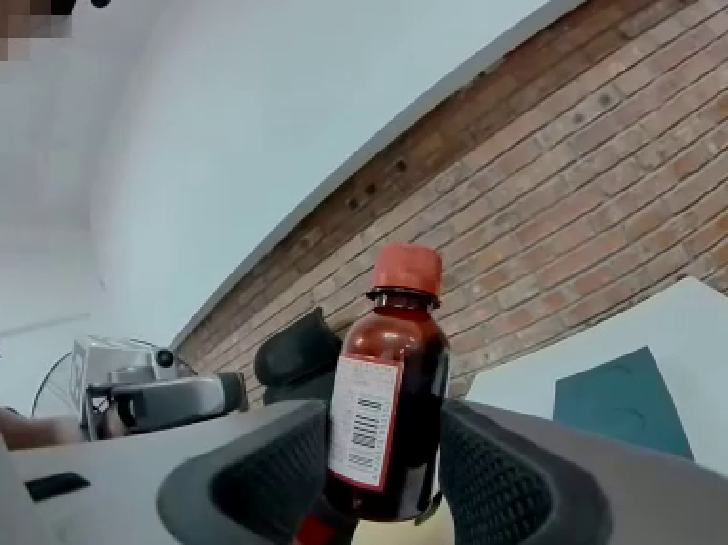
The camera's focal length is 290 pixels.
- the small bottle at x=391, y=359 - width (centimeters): 3.8
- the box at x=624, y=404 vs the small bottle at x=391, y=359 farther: box
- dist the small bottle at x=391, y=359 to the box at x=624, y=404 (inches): 14.4
